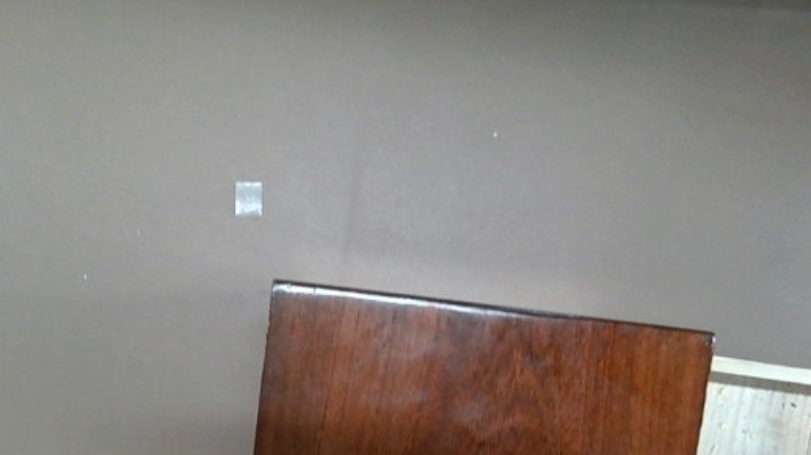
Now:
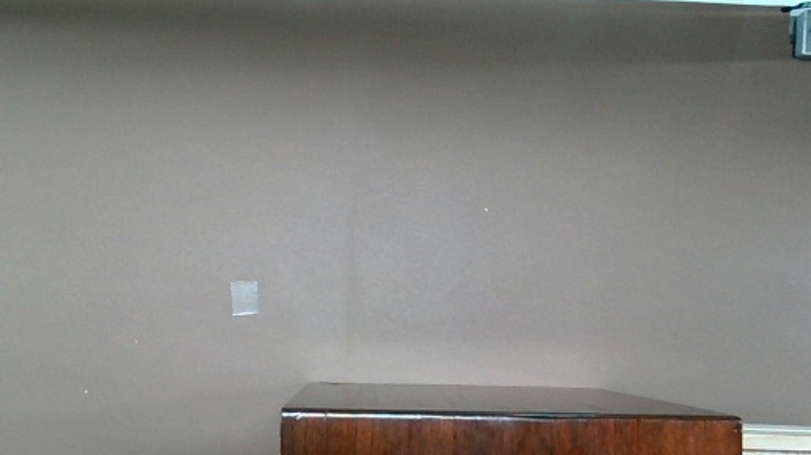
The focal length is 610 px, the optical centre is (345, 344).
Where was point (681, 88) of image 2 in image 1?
[704, 31]
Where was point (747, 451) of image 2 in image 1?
[718, 377]
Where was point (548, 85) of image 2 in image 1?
[571, 15]
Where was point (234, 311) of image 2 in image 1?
[237, 211]
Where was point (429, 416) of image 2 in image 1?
[415, 301]
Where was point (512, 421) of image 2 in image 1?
[494, 314]
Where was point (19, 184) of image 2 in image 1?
[34, 63]
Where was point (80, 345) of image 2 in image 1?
[83, 231]
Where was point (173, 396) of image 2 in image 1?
[169, 289]
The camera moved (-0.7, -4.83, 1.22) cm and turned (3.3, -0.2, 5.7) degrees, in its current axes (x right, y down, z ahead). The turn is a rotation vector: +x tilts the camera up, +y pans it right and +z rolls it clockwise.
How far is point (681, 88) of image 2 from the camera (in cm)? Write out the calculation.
Match in image 1: (704, 31)
Lens distortion: small
Corrected for the turn = (704, 31) rotated by (-3.3, 0.2, -5.7) degrees = (666, 41)
Disparity in y = 41 - 88 = -47 px
Pixels from centre = 41 - 344 = -303 px
Depth = (focal length * move down - pixels from centre * move ahead) / disparity = (610 * (-4.83) - (-303) * 1.22) / (-47) = (-2946.3 - (-369.66)) / (-47) = -2576.64 / (-47) = 54.8 cm
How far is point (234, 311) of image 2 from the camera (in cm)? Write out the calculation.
Match in image 1: (237, 211)
Lens distortion: small
Corrected for the turn = (237, 211) rotated by (-3.3, 0.2, -5.7) degrees = (229, 259)
Disparity in y = 259 - 311 = -52 px
Pixels from centre = 259 - 344 = -85 px
Depth = (focal length * move down - pixels from centre * move ahead) / disparity = (610 * (-4.83) - (-85) * 1.22) / (-52) = (-2946.3 - (-103.7)) / (-52) = -2842.6 / (-52) = 54.7 cm
